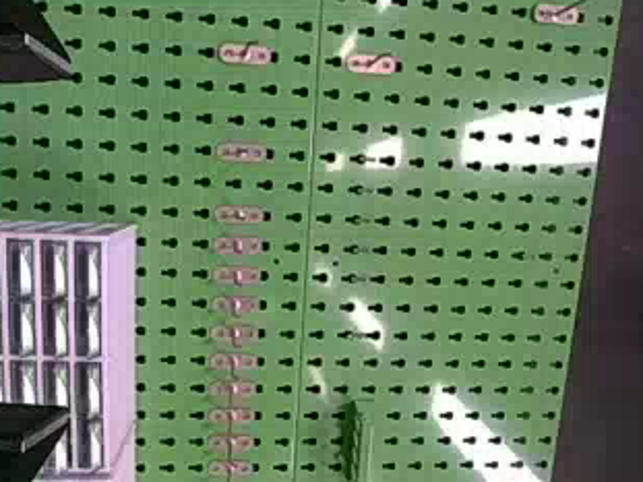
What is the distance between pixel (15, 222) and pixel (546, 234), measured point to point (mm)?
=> 857 millimetres
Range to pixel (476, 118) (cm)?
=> 75.8 centimetres
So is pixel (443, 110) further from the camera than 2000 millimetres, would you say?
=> no
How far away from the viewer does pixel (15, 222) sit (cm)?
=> 60.6 centimetres
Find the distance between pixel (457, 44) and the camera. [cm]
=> 73.6 centimetres
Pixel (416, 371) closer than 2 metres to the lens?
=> yes
